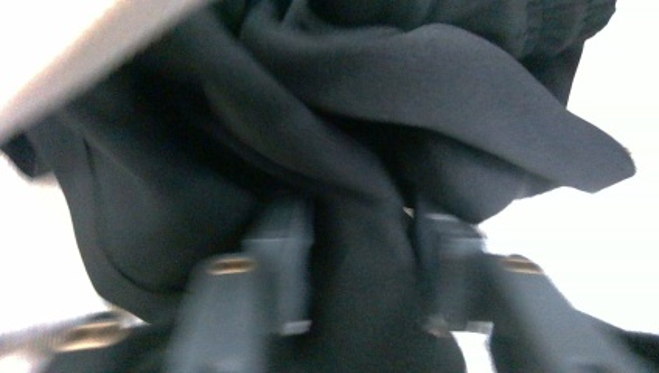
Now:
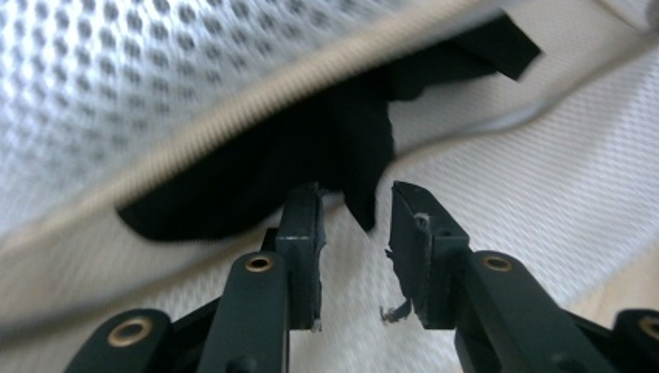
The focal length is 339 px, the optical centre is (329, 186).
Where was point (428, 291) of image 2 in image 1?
on the gripper
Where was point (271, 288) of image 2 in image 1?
on the gripper
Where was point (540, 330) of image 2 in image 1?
on the gripper
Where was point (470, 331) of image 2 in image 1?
on the gripper
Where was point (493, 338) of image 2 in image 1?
on the gripper
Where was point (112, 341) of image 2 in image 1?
on the gripper
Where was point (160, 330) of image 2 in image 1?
on the gripper
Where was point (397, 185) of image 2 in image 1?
on the gripper
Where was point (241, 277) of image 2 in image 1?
on the gripper
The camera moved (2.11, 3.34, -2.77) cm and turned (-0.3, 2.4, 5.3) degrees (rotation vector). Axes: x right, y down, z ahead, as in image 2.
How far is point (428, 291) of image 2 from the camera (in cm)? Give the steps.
Same point in image 1: it moves with the camera, so can't triangulate
Depth by eye ≈ 7.4 cm
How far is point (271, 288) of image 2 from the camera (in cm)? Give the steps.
Same point in image 1: it moves with the camera, so can't triangulate
Depth by eye ≈ 6.2 cm
